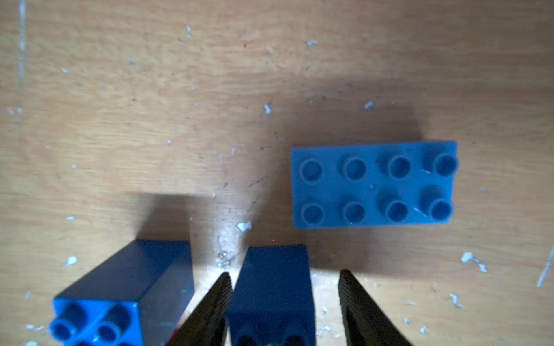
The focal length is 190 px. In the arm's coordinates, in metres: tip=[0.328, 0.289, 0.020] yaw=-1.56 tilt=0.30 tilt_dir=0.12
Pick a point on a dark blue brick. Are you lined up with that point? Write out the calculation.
Dark blue brick: at (273, 293)
Spot straight below the gripper: (281, 282)
Offset right in the picture ≈ -0.003 m
Offset up in the picture ≈ 0.012 m (as if seen from straight overhead; perspective puts the point's pixel below the landing spot)
Picture right, in the arm's axes = (cos(yaw), sin(yaw)) = (cos(-1.56), sin(-1.56)) = (0.011, -1.000)
Picture up, in the arm's axes = (-sin(yaw), cos(yaw)) = (1.000, 0.011)
Move = offset right × picture right + offset up × picture up = -0.003 × (0.011, -1.000) + 0.012 × (1.000, 0.011) = (0.012, 0.003) m
Goal = tip + move = (0.328, 0.289) + (0.012, 0.003) = (0.340, 0.292) m
Length of the move = √(0.012² + 0.003²) = 0.012 m
Lined up (within 0.02 m)? 0.012 < 0.02, so yes
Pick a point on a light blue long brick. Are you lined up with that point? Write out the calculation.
Light blue long brick: at (373, 184)
Spot straight below the gripper: (281, 282)
Offset right in the picture ≈ 0.037 m
Offset up in the picture ≈ 0.049 m
Picture right, in the arm's axes = (cos(yaw), sin(yaw)) = (cos(-1.56), sin(-1.56)) = (0.011, -1.000)
Picture up, in the arm's axes = (-sin(yaw), cos(yaw)) = (1.000, 0.011)
Move = offset right × picture right + offset up × picture up = 0.037 × (0.011, -1.000) + 0.049 × (1.000, 0.011) = (0.049, -0.036) m
Goal = tip + move = (0.328, 0.289) + (0.049, -0.036) = (0.377, 0.253) m
Length of the move = √(0.049² + (-0.036)²) = 0.061 m
Lined up (within 0.02 m)? 0.061 ≥ 0.02, so no
